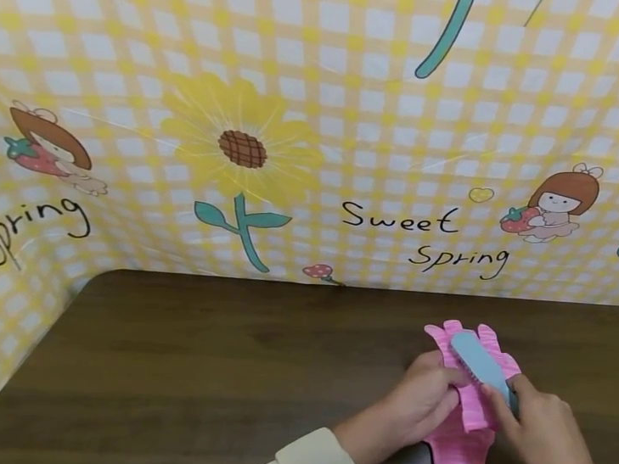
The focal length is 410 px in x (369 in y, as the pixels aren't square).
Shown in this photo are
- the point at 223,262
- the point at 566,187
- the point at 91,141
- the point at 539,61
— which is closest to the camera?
the point at 539,61

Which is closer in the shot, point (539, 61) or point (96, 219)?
point (539, 61)

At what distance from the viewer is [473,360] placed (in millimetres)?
464

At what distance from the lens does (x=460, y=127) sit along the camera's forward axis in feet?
1.369

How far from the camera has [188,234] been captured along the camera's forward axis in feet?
2.094

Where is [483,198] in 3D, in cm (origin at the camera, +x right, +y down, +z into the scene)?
(21.9, -4.7, 49.3)

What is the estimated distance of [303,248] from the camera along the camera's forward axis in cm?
64.3

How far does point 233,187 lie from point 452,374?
1.227ft

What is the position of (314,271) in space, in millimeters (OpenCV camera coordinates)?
(9, 71, 689)

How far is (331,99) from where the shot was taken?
1.370ft

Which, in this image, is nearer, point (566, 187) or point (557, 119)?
point (557, 119)

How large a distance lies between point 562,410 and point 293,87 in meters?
0.450

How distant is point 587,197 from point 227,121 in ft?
1.502

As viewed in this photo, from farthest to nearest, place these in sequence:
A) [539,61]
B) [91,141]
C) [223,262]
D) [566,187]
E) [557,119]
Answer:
[223,262] > [91,141] > [566,187] > [557,119] > [539,61]

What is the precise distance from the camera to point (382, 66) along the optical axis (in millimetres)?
378

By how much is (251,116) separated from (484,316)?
531 millimetres

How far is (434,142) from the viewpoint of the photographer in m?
0.435

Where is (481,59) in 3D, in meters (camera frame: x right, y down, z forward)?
(0.157, -0.179, 0.358)

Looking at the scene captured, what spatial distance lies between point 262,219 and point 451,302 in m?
0.372

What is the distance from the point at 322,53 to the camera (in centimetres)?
38.1

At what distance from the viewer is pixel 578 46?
34.2 cm

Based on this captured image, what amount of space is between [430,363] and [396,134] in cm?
29.0
